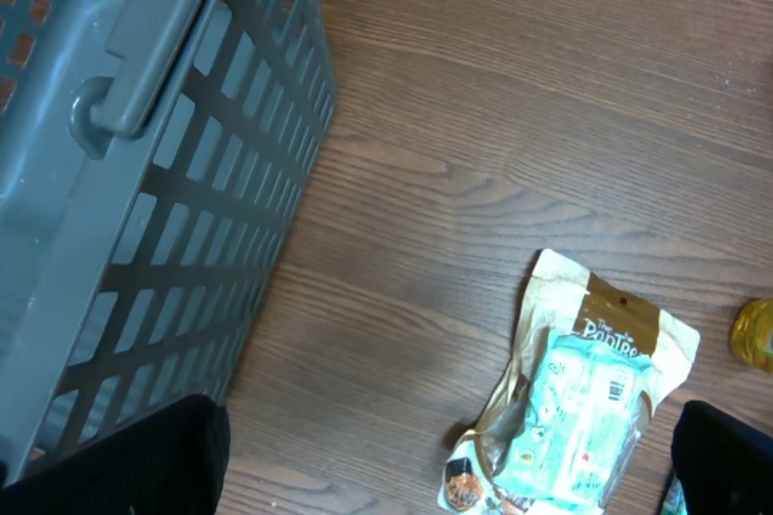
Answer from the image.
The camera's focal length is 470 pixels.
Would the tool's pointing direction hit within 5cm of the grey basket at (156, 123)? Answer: no
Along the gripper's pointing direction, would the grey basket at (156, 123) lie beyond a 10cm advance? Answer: no
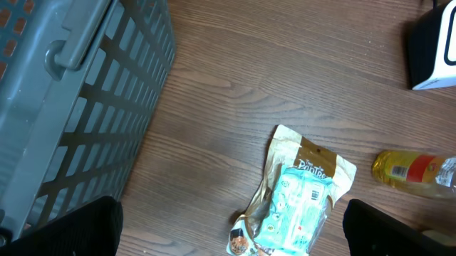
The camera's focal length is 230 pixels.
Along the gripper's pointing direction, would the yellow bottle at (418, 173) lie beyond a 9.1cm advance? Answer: yes
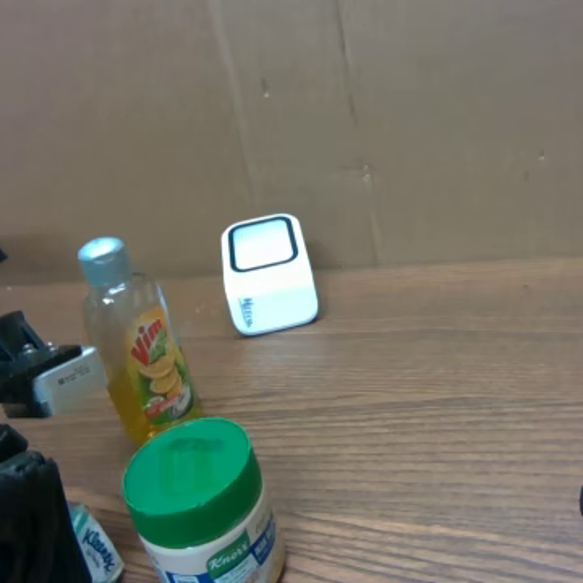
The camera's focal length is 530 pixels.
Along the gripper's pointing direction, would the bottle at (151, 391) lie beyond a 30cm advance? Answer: no
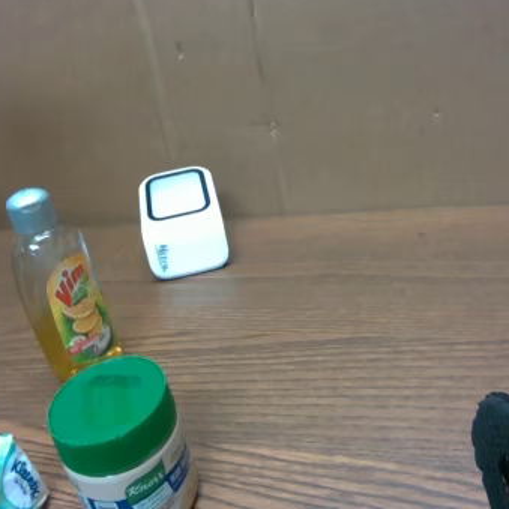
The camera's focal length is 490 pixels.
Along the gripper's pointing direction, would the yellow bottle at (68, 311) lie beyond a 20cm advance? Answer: yes
